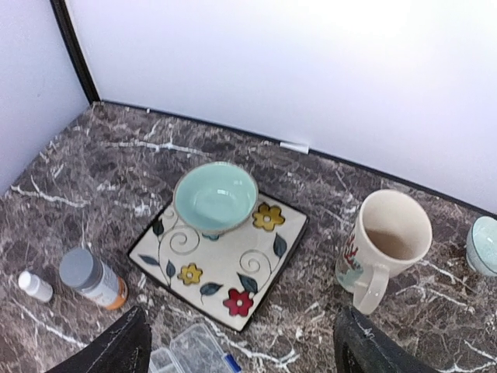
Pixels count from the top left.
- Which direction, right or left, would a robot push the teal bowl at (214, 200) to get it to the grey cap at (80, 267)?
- Left.
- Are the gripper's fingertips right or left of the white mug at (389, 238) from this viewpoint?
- Left.
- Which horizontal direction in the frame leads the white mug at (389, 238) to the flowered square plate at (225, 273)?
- Left.
